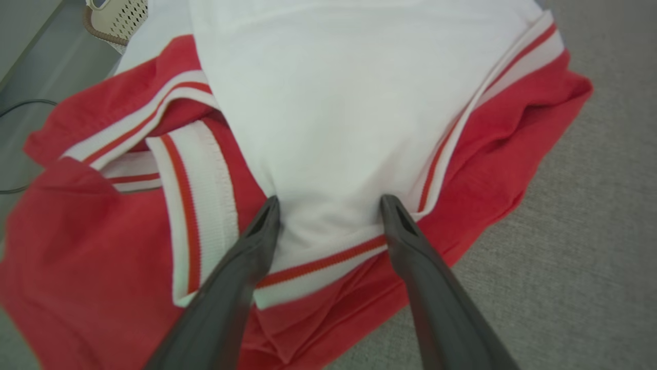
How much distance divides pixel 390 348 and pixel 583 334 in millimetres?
88

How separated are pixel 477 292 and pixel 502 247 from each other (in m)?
0.024

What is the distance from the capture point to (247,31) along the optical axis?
188mm

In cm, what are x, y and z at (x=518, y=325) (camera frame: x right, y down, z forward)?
(8.2, 6.2, 10.2)

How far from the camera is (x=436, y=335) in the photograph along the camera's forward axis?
0.075m

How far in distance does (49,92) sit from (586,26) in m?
0.896

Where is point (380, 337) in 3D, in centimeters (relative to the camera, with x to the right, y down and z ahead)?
(2.2, 6.4, 10.0)

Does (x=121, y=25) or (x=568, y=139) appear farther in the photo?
(x=121, y=25)

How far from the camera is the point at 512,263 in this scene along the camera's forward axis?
0.110m

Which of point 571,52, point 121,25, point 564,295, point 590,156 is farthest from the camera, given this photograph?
point 121,25

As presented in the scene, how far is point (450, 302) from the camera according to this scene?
80 mm

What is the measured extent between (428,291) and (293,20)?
18.5cm

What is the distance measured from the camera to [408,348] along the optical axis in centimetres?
9.9

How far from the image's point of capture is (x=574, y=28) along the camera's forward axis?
166 millimetres

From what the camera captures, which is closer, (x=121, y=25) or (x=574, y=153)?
(x=574, y=153)

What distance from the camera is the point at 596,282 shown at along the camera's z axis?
10.7 centimetres

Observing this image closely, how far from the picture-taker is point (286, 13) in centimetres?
17.5

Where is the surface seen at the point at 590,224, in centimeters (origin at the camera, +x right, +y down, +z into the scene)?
(13.0, 2.2, 11.6)

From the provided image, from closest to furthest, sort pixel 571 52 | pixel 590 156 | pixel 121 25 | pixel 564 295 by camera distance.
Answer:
pixel 564 295 → pixel 590 156 → pixel 571 52 → pixel 121 25

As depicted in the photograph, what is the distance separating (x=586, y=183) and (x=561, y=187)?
1.6cm

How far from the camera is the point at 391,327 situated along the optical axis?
10.1 centimetres
